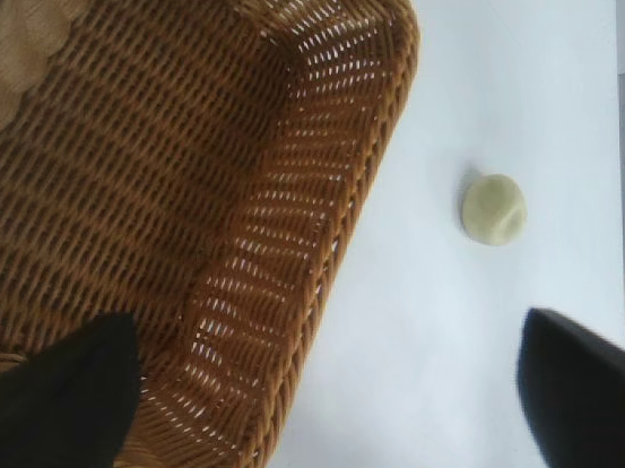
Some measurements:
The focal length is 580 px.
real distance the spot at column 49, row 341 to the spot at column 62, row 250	44 millimetres.
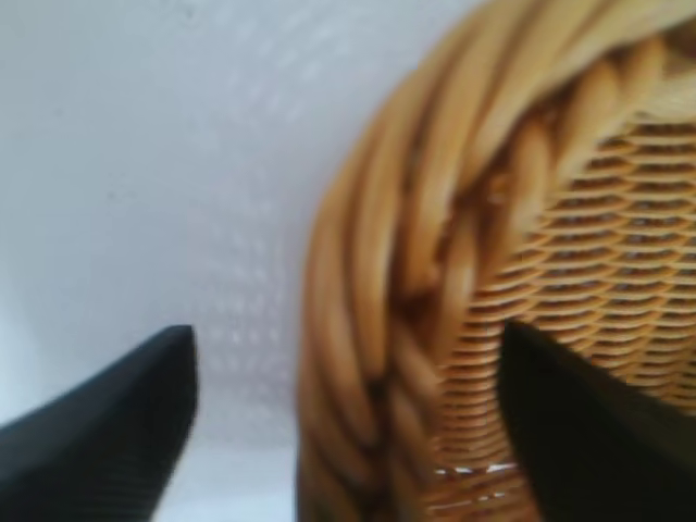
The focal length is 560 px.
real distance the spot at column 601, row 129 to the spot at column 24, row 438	139 millimetres.
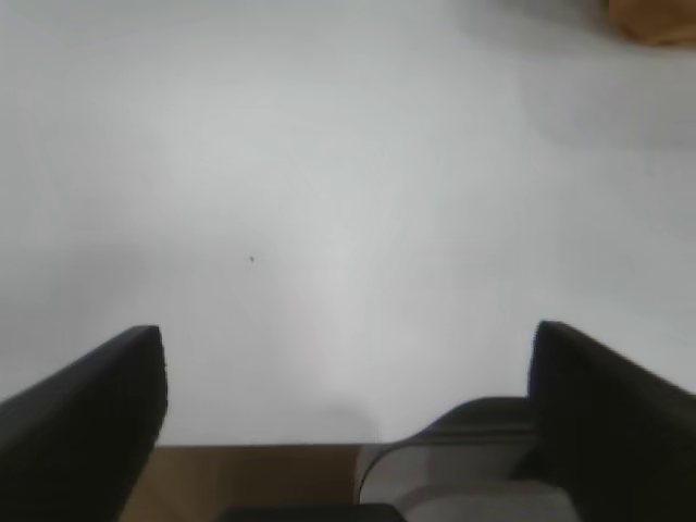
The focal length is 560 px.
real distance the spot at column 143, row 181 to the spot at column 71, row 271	58 millimetres.
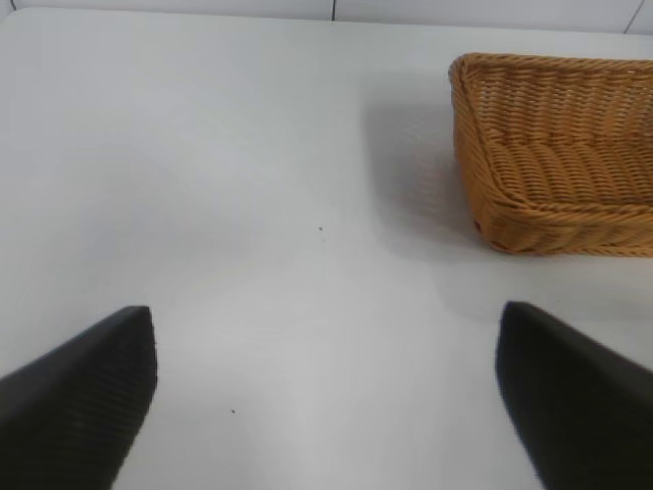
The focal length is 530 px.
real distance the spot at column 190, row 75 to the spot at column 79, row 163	163 millimetres.
